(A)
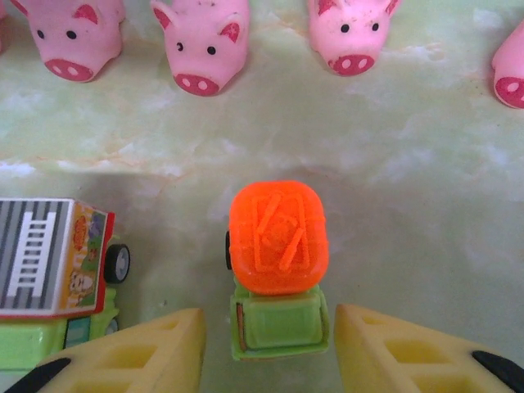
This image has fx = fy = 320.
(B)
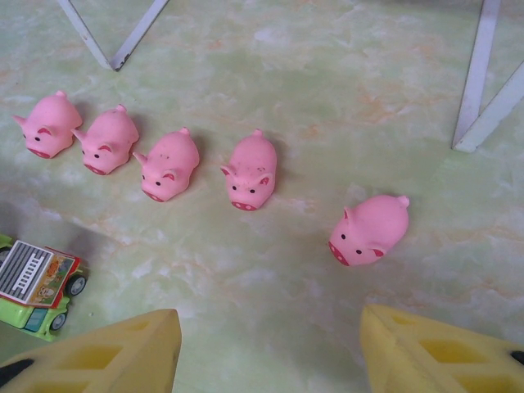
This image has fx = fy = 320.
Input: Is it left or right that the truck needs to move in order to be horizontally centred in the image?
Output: Right.
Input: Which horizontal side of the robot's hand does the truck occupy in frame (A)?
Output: Left.
